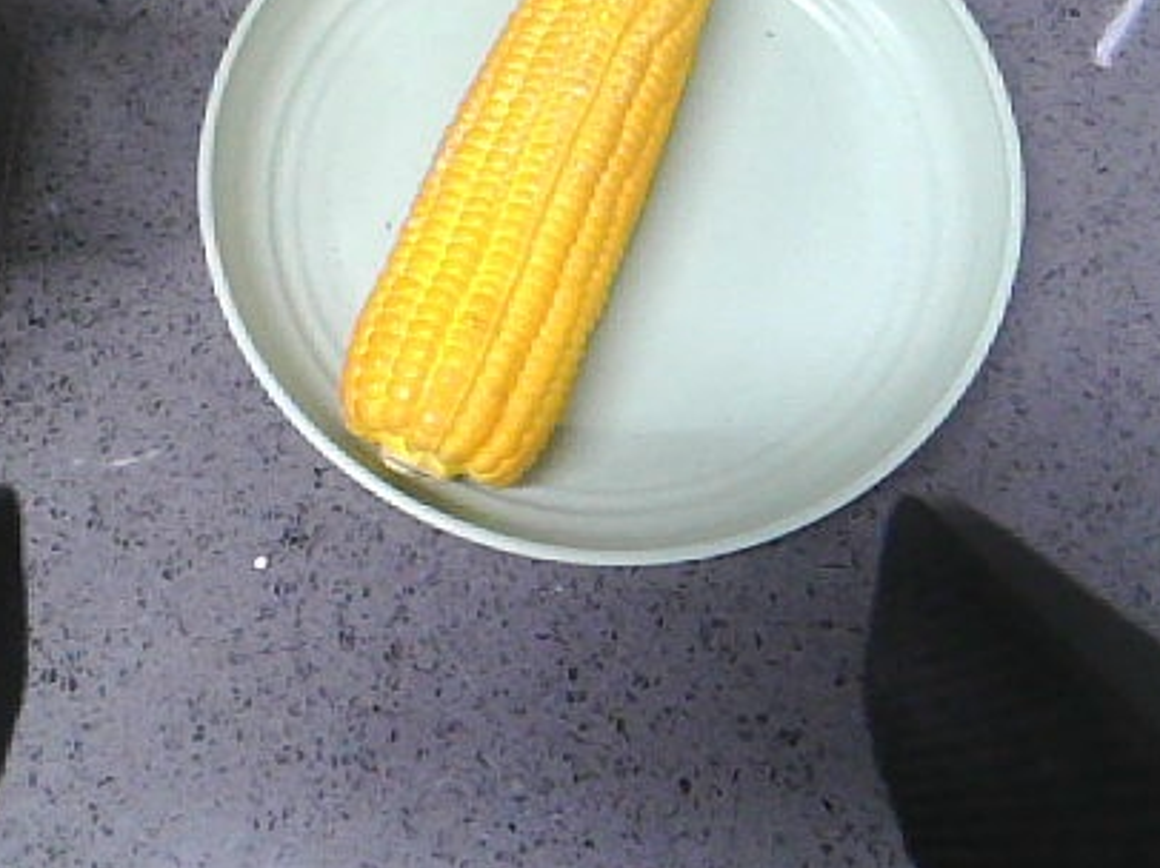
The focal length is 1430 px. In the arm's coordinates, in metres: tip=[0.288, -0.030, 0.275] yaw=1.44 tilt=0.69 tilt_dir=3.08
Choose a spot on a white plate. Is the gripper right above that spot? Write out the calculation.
White plate: at (810, 298)
Spot straight below the gripper: (491, 678)
Gap right in the image ~ 0.077 m
Gap up in the image ~ 0.091 m
Image right, in the arm's axes = (cos(yaw), sin(yaw)) = (cos(1.44), sin(1.44)) = (0.130, 0.991)
Image up, in the arm's axes = (-sin(yaw), cos(yaw)) = (-0.991, 0.130)
Move = gap right * image right + gap up * image up = 0.077 * (0.130, 0.991) + 0.091 * (-0.991, 0.130) = (-0.080, 0.088) m
Target = tip + move = (0.288, -0.030) + (-0.080, 0.088) = (0.208, 0.058) m
Length of the move = sqrt((-0.080)**2 + 0.088**2) = 0.119 m
Lined up (within 0.02 m)? 0.119 >= 0.02, so no
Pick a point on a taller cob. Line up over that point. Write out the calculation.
Taller cob: at (492, 292)
Spot straight below the gripper: (491, 678)
Gap right in the image ~ 0.000 m
Gap up in the image ~ 0.078 m
Image right, in the arm's axes = (cos(yaw), sin(yaw)) = (cos(1.44), sin(1.44)) = (0.130, 0.991)
Image up, in the arm's axes = (-sin(yaw), cos(yaw)) = (-0.991, 0.130)
Move = gap right * image right + gap up * image up = 0.000 * (0.130, 0.991) + 0.078 * (-0.991, 0.130) = (-0.077, 0.010) m
Target = tip + move = (0.288, -0.030) + (-0.077, 0.010) = (0.211, -0.020) m
Length of the move = sqrt((-0.077)**2 + 0.010**2) = 0.078 m
Lined up before the move (within 0.02 m)? 0.078 >= 0.02, so no
